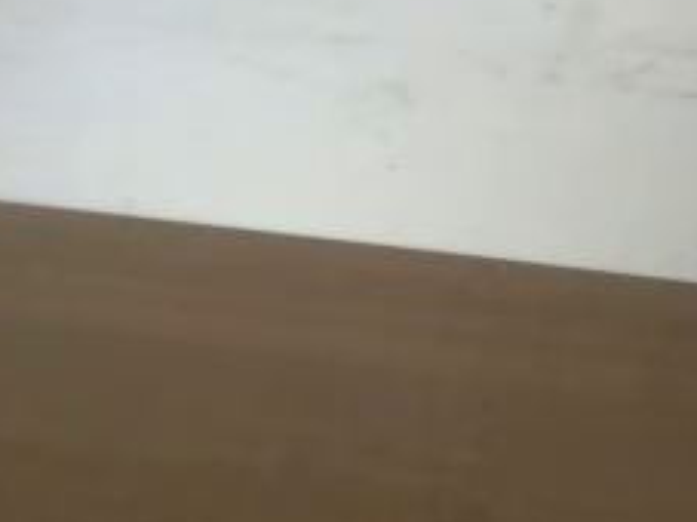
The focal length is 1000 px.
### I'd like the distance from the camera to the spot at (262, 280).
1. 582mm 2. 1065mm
1. 582mm

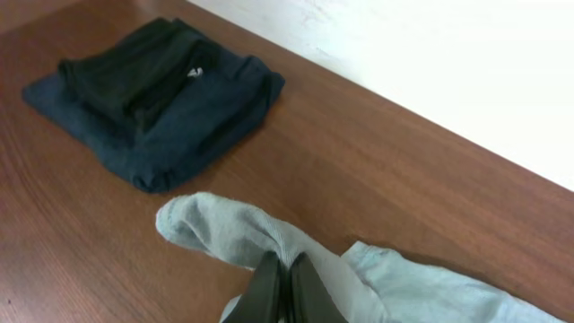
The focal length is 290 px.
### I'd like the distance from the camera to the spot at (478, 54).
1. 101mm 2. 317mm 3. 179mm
2. 317mm

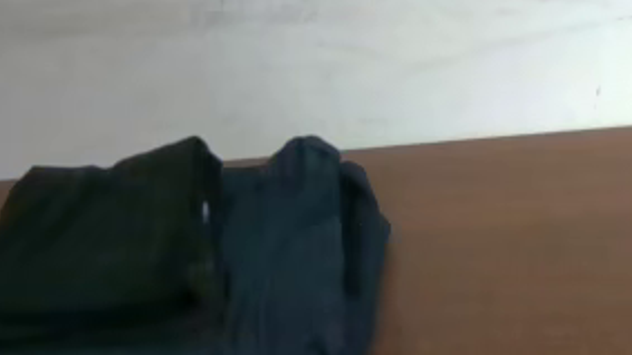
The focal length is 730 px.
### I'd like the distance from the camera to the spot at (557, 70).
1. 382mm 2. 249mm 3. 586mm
3. 586mm

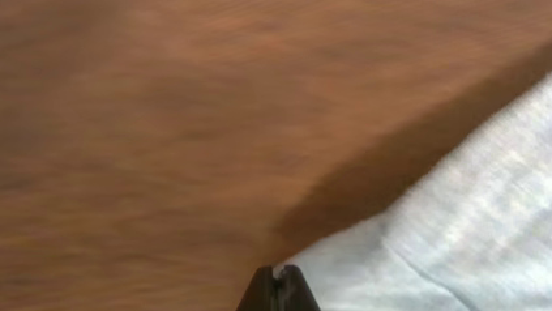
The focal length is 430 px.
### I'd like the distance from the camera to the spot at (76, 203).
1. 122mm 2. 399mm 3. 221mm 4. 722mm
1. 122mm

